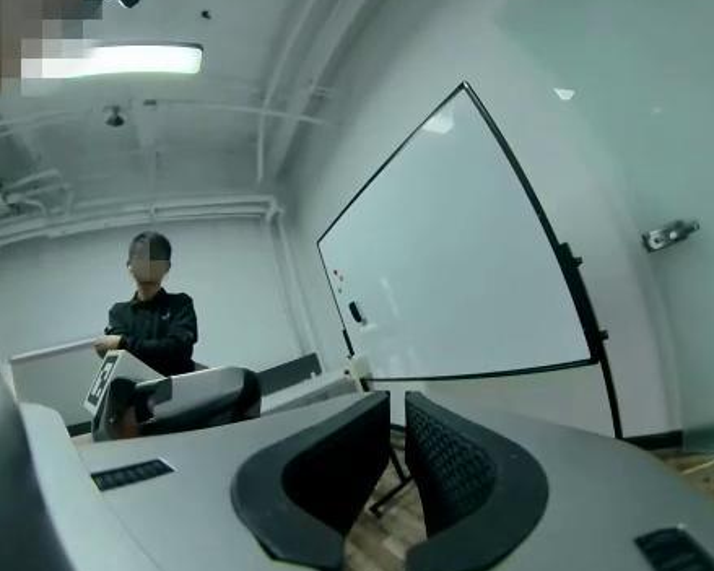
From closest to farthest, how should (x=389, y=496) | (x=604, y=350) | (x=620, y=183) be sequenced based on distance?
(x=604, y=350) < (x=620, y=183) < (x=389, y=496)

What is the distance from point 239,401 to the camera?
16.3 cm

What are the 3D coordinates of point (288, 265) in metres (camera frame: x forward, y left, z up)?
(2.971, 0.830, 0.230)

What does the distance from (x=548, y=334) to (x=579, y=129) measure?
0.852 m

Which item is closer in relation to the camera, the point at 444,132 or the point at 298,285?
the point at 444,132

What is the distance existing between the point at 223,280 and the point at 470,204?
8.687ft

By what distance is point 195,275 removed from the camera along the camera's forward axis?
2.460 meters

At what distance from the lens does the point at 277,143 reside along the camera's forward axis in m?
2.544

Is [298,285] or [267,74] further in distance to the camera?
[298,285]

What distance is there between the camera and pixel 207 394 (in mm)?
154

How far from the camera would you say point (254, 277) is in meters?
2.760

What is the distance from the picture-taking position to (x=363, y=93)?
1723 mm

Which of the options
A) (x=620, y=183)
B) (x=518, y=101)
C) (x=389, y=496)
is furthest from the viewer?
(x=389, y=496)

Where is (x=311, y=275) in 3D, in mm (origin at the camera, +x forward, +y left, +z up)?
(2861, 529, 110)

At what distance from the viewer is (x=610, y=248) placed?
2.181ft

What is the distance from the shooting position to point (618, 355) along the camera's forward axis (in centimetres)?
67.8

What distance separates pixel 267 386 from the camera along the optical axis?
7.798ft

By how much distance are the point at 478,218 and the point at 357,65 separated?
2.099 meters

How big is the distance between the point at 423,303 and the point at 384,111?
1524 mm

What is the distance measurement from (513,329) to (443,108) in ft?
2.414

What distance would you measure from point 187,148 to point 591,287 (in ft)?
12.638

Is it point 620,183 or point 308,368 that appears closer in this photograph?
point 620,183

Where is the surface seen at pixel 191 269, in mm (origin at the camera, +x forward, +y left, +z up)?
(2450, 1783, 153)
